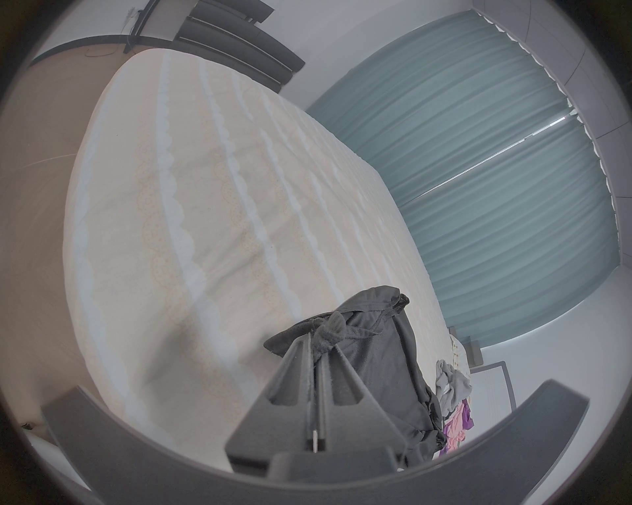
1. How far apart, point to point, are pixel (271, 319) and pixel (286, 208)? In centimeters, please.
That's roughly 13.7 cm.
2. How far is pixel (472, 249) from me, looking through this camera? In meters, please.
Roughly 1.161 m from the viewpoint.
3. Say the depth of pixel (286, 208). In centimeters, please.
About 21.5 cm.
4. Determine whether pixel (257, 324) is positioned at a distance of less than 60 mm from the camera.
No.
